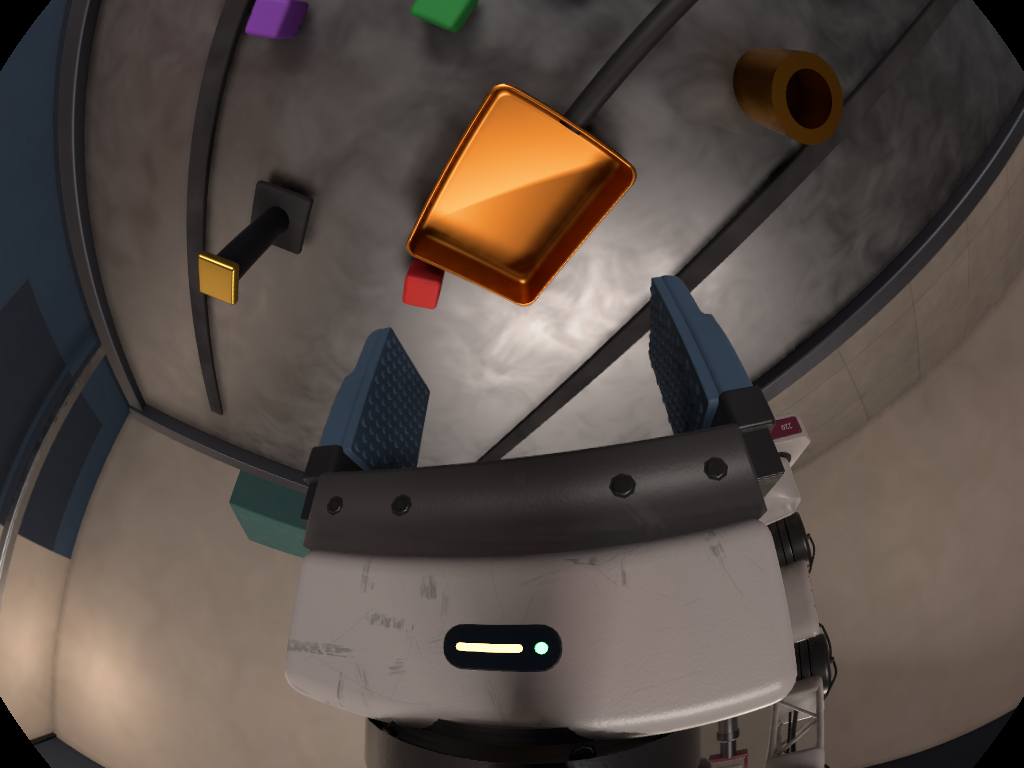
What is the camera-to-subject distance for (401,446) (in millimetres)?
119

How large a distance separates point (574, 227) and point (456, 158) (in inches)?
4.05

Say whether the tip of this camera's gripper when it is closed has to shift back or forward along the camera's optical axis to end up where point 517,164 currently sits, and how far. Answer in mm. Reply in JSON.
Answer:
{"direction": "forward", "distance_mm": 95}

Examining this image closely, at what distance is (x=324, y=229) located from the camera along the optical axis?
0.851ft

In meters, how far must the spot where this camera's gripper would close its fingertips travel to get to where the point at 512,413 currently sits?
0.327

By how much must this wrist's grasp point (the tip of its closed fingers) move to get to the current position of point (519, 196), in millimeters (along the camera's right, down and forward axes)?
(0, -124, 114)

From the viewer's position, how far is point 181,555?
4.944 feet

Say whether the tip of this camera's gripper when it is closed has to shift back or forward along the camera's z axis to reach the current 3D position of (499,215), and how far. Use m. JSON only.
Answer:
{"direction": "forward", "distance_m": 0.126}

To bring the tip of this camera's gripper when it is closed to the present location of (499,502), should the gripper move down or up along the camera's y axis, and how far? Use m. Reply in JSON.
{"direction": "down", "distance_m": 0.038}

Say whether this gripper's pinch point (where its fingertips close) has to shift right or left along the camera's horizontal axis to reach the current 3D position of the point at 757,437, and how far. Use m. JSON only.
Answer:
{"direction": "right", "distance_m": 0.048}

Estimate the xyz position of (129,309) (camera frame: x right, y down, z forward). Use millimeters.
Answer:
(-533, -104, 292)

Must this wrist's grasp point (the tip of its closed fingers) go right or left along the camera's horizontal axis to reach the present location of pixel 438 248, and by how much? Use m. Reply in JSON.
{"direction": "left", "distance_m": 0.063}

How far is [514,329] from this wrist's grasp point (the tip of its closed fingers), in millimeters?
222

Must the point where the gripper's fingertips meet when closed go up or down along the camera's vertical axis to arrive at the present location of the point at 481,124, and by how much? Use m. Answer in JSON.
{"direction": "up", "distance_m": 0.160}

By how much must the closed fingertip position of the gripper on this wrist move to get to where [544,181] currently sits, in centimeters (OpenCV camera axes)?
(1.9, -13.2, 10.5)

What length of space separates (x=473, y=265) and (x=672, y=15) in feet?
0.773

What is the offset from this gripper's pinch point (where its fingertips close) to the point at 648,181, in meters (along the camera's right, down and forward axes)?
(0.099, -0.138, 0.102)

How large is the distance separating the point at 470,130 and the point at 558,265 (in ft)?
0.385

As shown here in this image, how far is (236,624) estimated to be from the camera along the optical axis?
149.4 cm

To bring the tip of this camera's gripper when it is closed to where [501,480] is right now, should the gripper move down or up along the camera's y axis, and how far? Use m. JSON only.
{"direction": "down", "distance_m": 0.034}
